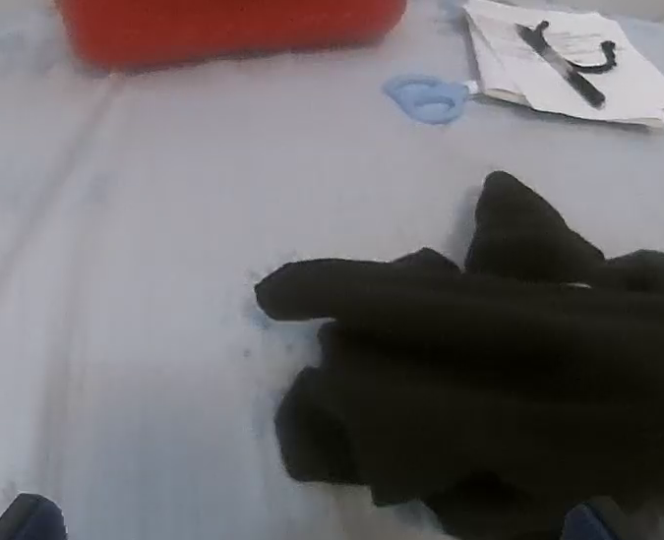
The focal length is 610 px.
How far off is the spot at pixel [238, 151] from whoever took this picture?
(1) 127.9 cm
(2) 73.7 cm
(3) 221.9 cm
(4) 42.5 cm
(4) 42.5 cm
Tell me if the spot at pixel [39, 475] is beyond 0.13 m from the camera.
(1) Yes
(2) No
(1) Yes
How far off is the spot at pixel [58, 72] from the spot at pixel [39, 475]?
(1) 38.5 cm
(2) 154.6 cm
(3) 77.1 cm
(1) 38.5 cm
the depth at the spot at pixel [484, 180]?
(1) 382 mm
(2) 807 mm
(1) 382 mm
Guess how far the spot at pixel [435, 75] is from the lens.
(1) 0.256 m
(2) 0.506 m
(2) 0.506 m
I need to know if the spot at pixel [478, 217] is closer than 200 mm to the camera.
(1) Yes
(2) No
(2) No
